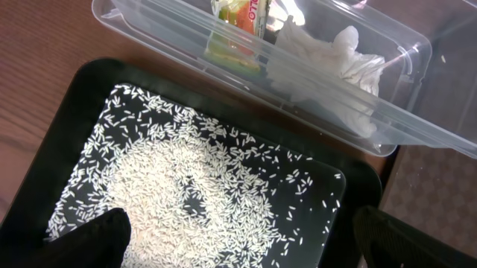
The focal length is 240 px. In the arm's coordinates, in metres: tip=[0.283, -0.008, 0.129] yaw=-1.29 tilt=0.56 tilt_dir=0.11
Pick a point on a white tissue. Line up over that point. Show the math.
White tissue: pixel (352, 65)
Going straight down, the gripper lands at: (223, 183)
Gap right in the image ≈ 0.113 m
Gap up in the image ≈ 0.107 m
Image right, in the arm's axes = (cos(yaw), sin(yaw)) = (cos(-1.29), sin(-1.29)) = (0.277, -0.961)
Image up, in the arm's axes = (-sin(yaw), cos(yaw)) = (0.961, 0.277)
Move = gap right × image right + gap up × image up = 0.113 × (0.277, -0.961) + 0.107 × (0.961, 0.277) = (0.134, -0.079) m
Goal = tip + move = (0.283, -0.008) + (0.134, -0.079) = (0.417, -0.087) m
Distance to move = √(0.134² + (-0.079)²) = 0.156 m
Lined up before moving (within 0.02 m)? 0.156 ≥ 0.02, so no
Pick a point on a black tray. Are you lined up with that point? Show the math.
Black tray: pixel (105, 73)
Going straight down, the gripper lands at: (223, 183)
Gap right in the image ≈ -0.104 m
Gap up in the image ≈ 0.098 m
Image right, in the arm's axes = (cos(yaw), sin(yaw)) = (cos(-1.29), sin(-1.29)) = (0.277, -0.961)
Image up, in the arm's axes = (-sin(yaw), cos(yaw)) = (0.961, 0.277)
Move = gap right × image right + gap up × image up = -0.104 × (0.277, -0.961) + 0.098 × (0.961, 0.277) = (0.065, 0.127) m
Goal = tip + move = (0.283, -0.008) + (0.065, 0.127) = (0.348, 0.119) m
Distance to move = √(0.065² + 0.127²) = 0.143 m
Lined up (within 0.02 m)? 0.143 ≥ 0.02, so no
